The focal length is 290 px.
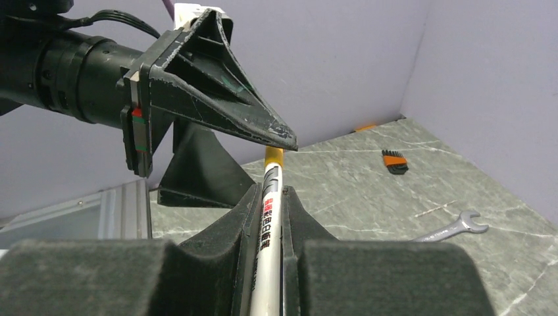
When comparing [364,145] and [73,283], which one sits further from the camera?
[364,145]

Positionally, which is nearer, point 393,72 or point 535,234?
point 535,234

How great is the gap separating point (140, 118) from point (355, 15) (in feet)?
1.865

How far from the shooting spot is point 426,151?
695 mm

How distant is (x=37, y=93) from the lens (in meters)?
0.173

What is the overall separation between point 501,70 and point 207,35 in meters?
0.596

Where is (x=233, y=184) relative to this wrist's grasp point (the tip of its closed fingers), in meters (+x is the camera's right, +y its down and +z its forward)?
(-0.031, 0.001, 0.060)

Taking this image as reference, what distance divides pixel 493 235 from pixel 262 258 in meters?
0.582

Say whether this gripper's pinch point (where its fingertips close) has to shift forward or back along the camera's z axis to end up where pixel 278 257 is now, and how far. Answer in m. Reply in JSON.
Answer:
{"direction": "back", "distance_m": 0.050}

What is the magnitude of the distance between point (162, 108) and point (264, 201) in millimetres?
73

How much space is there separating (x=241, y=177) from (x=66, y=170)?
0.530 meters

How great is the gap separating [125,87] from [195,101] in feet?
0.126

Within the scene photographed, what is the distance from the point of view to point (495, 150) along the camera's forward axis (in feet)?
1.974

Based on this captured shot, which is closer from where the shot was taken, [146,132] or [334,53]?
[146,132]

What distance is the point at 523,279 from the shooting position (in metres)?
0.454

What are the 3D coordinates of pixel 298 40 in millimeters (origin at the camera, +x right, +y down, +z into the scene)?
(29, -237, 582)

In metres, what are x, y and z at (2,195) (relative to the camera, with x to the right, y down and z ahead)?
(-0.540, 0.075, 0.543)

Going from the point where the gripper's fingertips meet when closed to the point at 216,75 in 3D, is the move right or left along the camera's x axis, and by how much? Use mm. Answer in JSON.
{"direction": "left", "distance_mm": 36}

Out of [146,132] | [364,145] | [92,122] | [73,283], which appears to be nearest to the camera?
[73,283]

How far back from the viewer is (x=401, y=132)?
753mm

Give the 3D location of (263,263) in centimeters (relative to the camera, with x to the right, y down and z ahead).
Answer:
(-0.7, 3.6, 9.6)

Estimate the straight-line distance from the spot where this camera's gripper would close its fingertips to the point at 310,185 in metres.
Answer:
0.477

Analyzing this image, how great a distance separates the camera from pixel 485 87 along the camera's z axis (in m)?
0.585

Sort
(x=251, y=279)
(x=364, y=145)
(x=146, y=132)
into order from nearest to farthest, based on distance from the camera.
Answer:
(x=251, y=279)
(x=146, y=132)
(x=364, y=145)

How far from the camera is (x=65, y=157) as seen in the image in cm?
54.6

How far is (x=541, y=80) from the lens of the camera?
0.490m

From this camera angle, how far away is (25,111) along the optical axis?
18.56 inches
